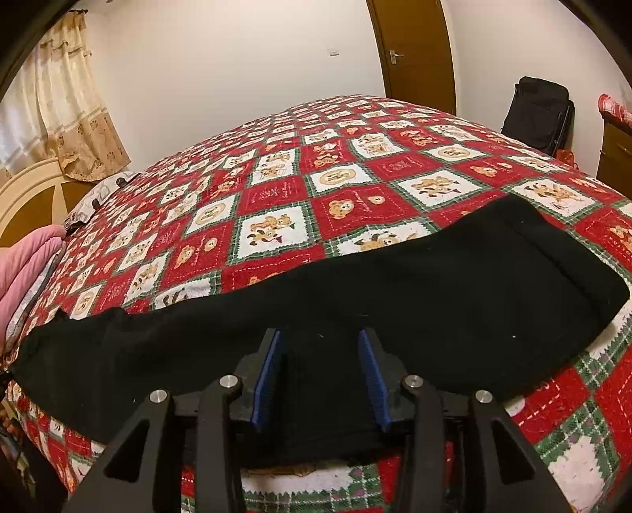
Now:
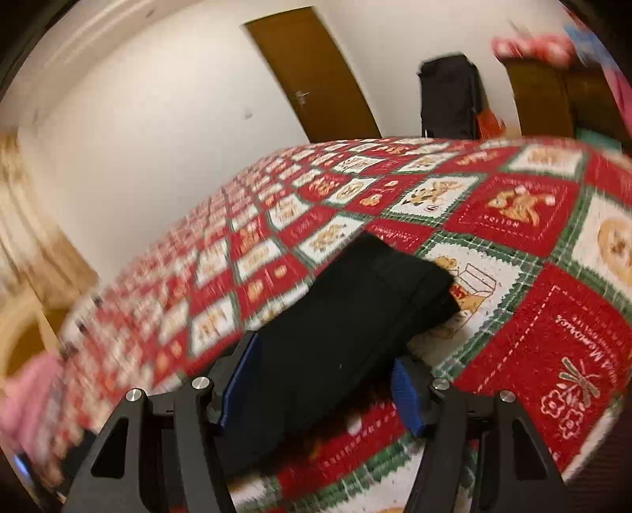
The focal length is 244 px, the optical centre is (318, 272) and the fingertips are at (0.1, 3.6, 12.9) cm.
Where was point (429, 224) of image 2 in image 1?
[559, 219]
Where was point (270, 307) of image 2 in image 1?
[369, 232]
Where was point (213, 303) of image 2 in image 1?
[274, 206]
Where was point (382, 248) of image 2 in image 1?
[536, 217]
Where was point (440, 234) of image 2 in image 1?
[572, 232]
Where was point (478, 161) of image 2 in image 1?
[590, 188]
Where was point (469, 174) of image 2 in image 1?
[585, 194]
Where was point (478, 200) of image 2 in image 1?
[599, 221]
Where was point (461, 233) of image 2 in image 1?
[591, 241]
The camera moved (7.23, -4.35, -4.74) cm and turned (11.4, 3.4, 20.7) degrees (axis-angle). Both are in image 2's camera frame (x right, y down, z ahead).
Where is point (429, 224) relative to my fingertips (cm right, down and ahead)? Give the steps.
In image 1: (559, 219)
Lens distortion: too large to triangulate
Estimated depth ≈ 19.1 cm
Right of the camera ≈ 9.5 cm
Down from the camera ≈ -4.1 cm
From the fingertips = (right, down, depth) - fingertips = (9.5, -4.1, 19.1) - (0.1, 3.6, 12.9) = (9.4, -7.7, 6.2) cm
Between the fingers? no
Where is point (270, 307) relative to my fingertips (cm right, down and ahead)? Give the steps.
In image 1: (369, 232)
Lens distortion: small
With the camera's turn undone = (369, 232) rotated by (-11.4, -3.4, -20.7) degrees = (345, 268)
Disparity in x = 345 - 270 = 75 px
Pixels from centre = 345 - 318 = 27 px
Depth = (focal length × move right - pixels from centre × move ahead) / disparity = (244 × 7.23 - 27 × (-4.74)) / 75 = (1764.12 - (-127.98)) / 75 = 1892.1 / 75 = 25.2 cm
Right of the camera ≈ -5.1 cm
Down from the camera ≈ 3.8 cm
From the fingertips = (right, down, depth) - fingertips = (-5.1, 3.8, 25.2) - (0.1, 3.6, 12.9) = (-5.2, 0.2, 12.3) cm
Between the fingers? no
